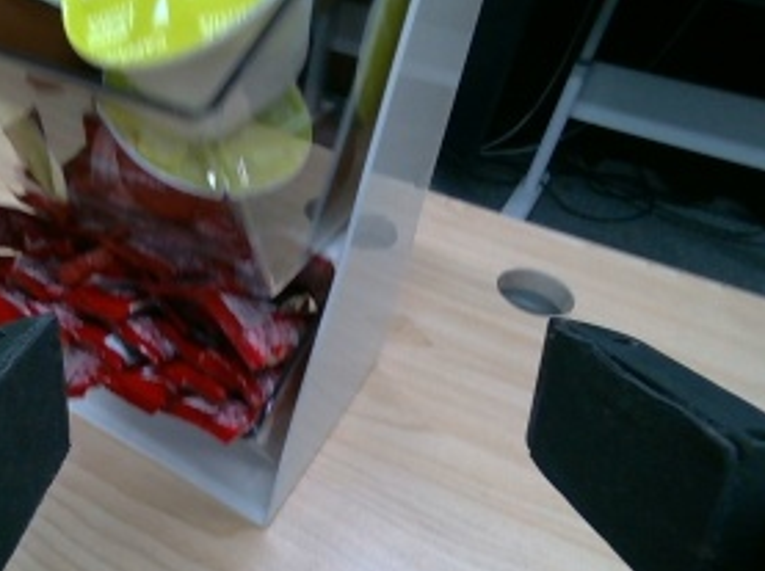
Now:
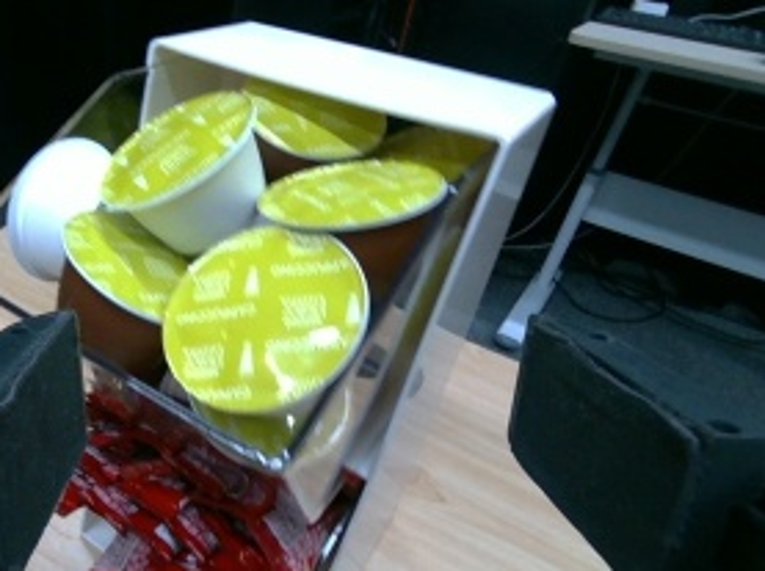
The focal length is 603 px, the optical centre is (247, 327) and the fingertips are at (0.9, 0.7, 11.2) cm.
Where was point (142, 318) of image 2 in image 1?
[38, 1]
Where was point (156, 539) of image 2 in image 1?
[106, 349]
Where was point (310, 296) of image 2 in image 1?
out of view
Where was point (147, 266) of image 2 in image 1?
out of view
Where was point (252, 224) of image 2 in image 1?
out of view
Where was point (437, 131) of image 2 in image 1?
out of view
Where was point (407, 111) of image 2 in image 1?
out of view
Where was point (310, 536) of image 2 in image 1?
[275, 325]
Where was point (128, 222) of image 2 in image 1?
out of view
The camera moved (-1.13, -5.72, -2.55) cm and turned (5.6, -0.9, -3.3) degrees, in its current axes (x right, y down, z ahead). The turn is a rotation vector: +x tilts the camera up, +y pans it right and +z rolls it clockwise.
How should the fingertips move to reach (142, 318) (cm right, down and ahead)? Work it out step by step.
Match in image 1: (38, 1)
Lens distortion: small
With the camera's turn undone = (38, 1) rotated by (-5.6, 0.9, 3.3) degrees = (74, 64)
Parallax in y = 64 - 318 = -254 px
Pixels from centre = 64 - 327 = -263 px
Depth = (focal length * move down - pixels from centre * move ahead) / parallax = (603 * (-5.72) - (-263) * (-2.55)) / (-254) = (-3449.16 - 670.65) / (-254) = -4119.81 / (-254) = 16.2 cm
Right of the camera = (x - centre x) * depth / focal length = (142 - 247) * 16.2 / 603 = -2.8 cm
Down from the camera = (y - centre y) * depth / focal length = (318 - 327) * 16.2 / 603 = -0.2 cm
From the fingertips = (right, down, depth) - fingertips = (-2.8, -0.2, 16.2) - (0.9, 0.7, 11.2) = (-3.7, -0.9, 5.0) cm
Is that point where the fingertips would close? no
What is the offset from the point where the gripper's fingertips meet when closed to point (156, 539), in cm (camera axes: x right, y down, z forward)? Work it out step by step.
Match in image 1: (106, 349)
Lens distortion: small
With the camera's turn undone = (106, 349) rotated by (-5.6, 0.9, 3.3) degrees = (112, 400)
Parallax in y = 400 - 539 = -139 px
Pixels from centre = 400 - 327 = 73 px
Depth = (focal length * move down - pixels from centre * move ahead) / parallax = (603 * (-5.72) - 73 * (-2.55)) / (-139) = (-3449.16 - (-186.15)) / (-139) = -3263.01 / (-139) = 23.5 cm
Right of the camera = (x - centre x) * depth / focal length = (156 - 247) * 23.5 / 603 = -3.5 cm
Down from the camera = (y - centre y) * depth / focal length = (539 - 327) * 23.5 / 603 = 8.3 cm
From the fingertips = (right, down, depth) - fingertips = (-3.5, 8.3, 23.5) - (0.9, 0.7, 11.2) = (-4.4, 7.6, 12.3) cm
Is that point where the fingertips would close? no
